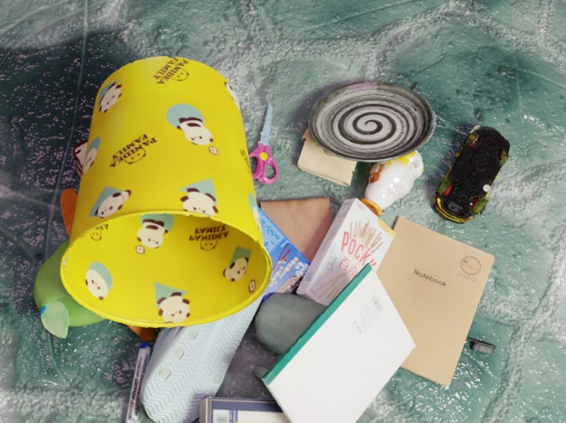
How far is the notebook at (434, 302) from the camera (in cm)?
113.8
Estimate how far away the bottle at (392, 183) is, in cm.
117.3
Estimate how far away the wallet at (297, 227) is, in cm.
115.9
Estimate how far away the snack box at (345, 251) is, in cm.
112.9
